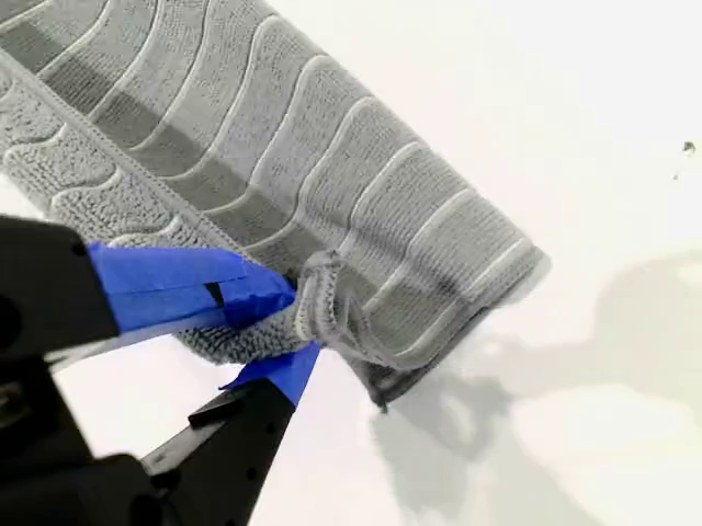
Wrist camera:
<question>What is the distance between point (135,372) and point (499,204), measured point to point? Measure in centimeters. Return JSON.</question>
<answer>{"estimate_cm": 22.3}</answer>
<question>which is nearer, point (135,372) or point (516,174)
Return JSON.</question>
<answer>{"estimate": "point (516,174)"}</answer>
<question>In this picture, how far from the camera is point (499,204)? Measure in centimeters. Return JSON.</question>
<answer>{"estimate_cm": 17.7}</answer>
<question>Give the depth of point (553,22) relative to the camera. Measure in centimeters. Return JSON.</question>
<answer>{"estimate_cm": 15.3}</answer>
